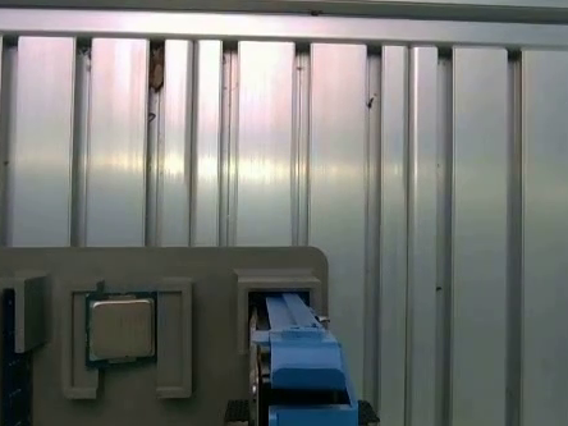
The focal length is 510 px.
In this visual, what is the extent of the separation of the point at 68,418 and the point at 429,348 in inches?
7.71

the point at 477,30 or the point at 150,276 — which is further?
the point at 477,30

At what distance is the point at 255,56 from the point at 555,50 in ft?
0.558

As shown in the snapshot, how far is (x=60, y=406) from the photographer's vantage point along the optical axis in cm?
25.7

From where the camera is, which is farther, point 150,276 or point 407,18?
point 407,18

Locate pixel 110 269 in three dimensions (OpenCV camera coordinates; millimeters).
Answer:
(-90, 29, 260)

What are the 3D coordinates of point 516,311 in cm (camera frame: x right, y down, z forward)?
(12.9, 5.5, 28.6)

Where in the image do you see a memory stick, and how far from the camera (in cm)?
(14, 381), 24.1 cm

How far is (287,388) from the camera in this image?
0.400 ft

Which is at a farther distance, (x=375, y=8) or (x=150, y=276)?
(x=375, y=8)

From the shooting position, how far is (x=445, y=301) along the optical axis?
286mm

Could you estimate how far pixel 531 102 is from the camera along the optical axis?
290 millimetres

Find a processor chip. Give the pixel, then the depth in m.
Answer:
[122,326], 0.252 m

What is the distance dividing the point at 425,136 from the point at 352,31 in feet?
0.232

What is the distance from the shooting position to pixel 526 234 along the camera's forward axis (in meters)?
0.287

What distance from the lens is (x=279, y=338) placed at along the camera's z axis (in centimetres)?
13.8

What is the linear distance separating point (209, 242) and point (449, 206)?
5.32 inches

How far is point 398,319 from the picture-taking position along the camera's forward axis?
0.280m

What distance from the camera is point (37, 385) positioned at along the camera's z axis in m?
0.257
